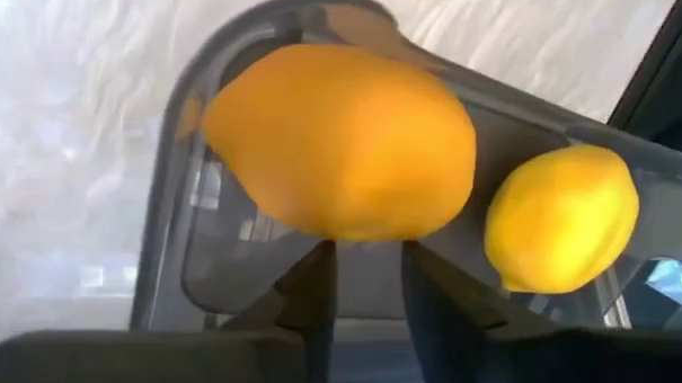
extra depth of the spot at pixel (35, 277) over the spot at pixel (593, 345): 3.7 inches.
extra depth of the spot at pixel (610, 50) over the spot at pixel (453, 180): 2.9 inches.
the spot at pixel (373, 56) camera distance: 3.7 inches.
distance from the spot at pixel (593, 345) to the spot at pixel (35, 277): 6.6 inches.
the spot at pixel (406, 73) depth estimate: 3.6 inches.
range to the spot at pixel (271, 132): 3.6 inches.
